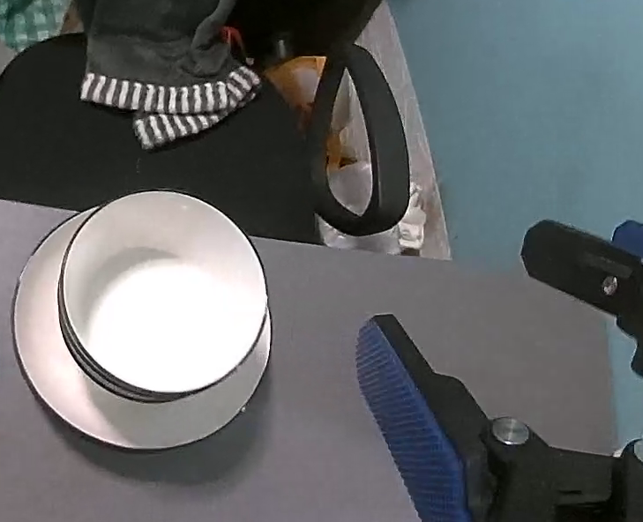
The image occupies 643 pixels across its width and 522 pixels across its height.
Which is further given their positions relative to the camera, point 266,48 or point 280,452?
point 266,48

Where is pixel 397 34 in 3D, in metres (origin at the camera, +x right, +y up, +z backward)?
(0.185, 0.478, -1.110)

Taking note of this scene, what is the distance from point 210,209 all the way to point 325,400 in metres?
0.212

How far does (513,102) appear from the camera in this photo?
0.809 m

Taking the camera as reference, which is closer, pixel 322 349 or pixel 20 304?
pixel 20 304

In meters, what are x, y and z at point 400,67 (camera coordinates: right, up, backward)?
(0.182, 0.401, -1.108)

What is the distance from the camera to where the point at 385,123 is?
671 millimetres

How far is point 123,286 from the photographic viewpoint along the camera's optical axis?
260 mm

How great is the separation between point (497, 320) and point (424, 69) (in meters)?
0.647

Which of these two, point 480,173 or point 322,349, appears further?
point 480,173

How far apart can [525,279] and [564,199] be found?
0.194 m

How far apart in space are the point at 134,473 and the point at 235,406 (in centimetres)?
9.0

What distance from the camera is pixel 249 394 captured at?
1.142 ft

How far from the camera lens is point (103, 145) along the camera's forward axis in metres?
0.662

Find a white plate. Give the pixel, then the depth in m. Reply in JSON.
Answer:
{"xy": [43, 353], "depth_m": 0.306}

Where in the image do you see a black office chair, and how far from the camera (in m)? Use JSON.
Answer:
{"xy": [175, 169], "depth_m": 0.701}

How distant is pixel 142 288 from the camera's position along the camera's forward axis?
26.4 centimetres

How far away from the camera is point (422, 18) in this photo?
3.361ft

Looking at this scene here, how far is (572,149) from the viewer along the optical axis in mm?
701
